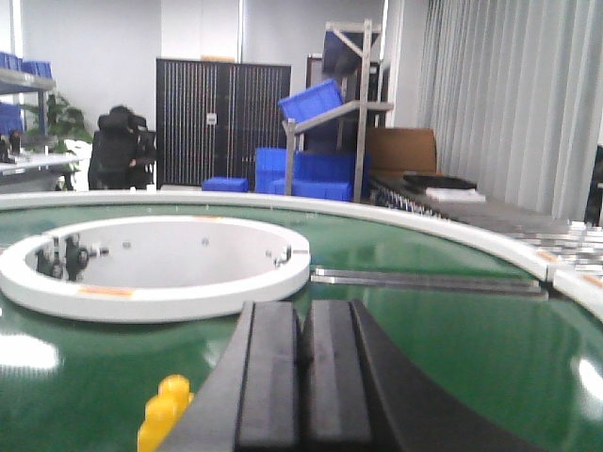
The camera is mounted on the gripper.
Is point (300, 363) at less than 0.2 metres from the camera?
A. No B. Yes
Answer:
B
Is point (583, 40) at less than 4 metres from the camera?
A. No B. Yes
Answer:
B
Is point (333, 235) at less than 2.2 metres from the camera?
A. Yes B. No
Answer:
A
